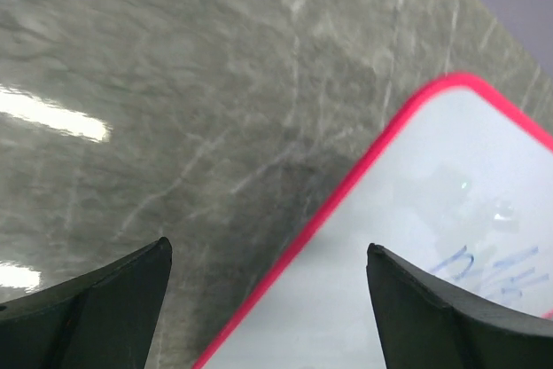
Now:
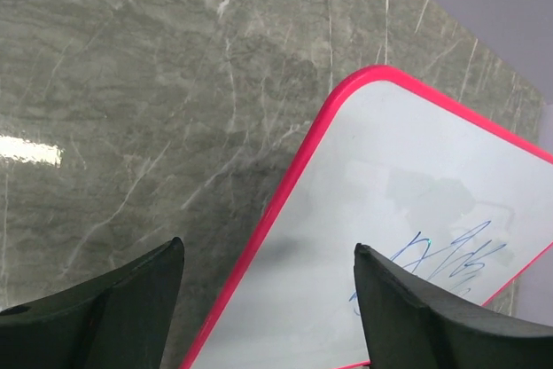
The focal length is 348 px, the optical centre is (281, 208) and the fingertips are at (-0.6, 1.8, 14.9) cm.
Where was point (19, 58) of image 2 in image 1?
[110, 31]
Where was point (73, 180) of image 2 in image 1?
[139, 150]
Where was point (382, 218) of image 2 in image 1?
[432, 228]
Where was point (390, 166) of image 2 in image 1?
[451, 177]
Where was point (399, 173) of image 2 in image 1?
[458, 185]
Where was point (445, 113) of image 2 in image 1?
[518, 131]
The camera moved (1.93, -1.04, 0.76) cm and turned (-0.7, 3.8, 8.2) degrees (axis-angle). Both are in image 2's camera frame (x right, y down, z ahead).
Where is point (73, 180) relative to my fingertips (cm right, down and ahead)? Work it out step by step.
Same point in image 1: (139, 150)
Lens distortion: small
Without the rotation = (139, 150) rotated by (0.7, -3.8, -8.2) degrees = (104, 167)
Shift in x = 104 - 73 = 31 px
Pixels from centre = 104 - 281 = -177 px
Depth = (focal length * move right - pixels from centre * move ahead) / shift = (348 * 1.93 - (-177) * 0.76) / 31 = (671.64 - (-134.52)) / 31 = 806.16 / 31 = 26.0 cm
Right of the camera: about -15.7 cm
Down from the camera: about -2.1 cm
Offset = (right, down, depth) - fingertips = (-15.7, -2.1, 26.0) - (-0.6, 1.8, 14.9) = (-15.1, -3.9, 11.1) cm
If I closed now, would that point be between the fingertips? no
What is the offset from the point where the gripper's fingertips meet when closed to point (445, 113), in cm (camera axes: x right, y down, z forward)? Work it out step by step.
Same point in image 1: (518, 131)
Lens distortion: small, but the point shifts too little to triangulate reliably
Estimated depth: about 18.0 cm
Right of the camera = (x - centre x) * depth / focal length = (445 - 281) * 18.0 / 348 = 8.5 cm
Down from the camera = (y - centre y) * depth / focal length = (113 - 208) * 18.0 / 348 = -4.9 cm
Offset = (right, down, depth) - fingertips = (8.5, -4.9, 18.0) - (-0.6, 1.8, 14.9) = (9.1, -6.7, 3.1) cm
If I closed now, would that point be between the fingertips? no
